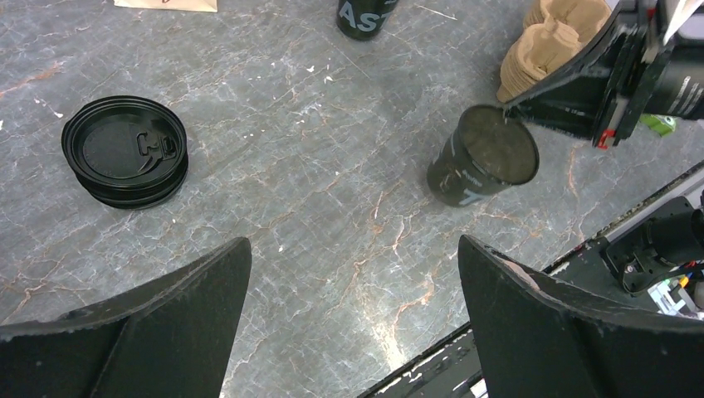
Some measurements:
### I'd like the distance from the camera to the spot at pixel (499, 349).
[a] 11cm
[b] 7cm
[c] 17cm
[a] 11cm

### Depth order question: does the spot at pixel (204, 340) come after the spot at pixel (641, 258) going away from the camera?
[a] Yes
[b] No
[b] No

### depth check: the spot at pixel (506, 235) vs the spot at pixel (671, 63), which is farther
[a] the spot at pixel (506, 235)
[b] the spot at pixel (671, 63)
[a] the spot at pixel (506, 235)

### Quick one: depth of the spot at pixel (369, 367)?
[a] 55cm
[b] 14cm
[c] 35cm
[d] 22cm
[c] 35cm

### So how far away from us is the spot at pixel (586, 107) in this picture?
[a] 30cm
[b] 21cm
[a] 30cm

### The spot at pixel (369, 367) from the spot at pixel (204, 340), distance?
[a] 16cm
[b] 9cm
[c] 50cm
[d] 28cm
[d] 28cm

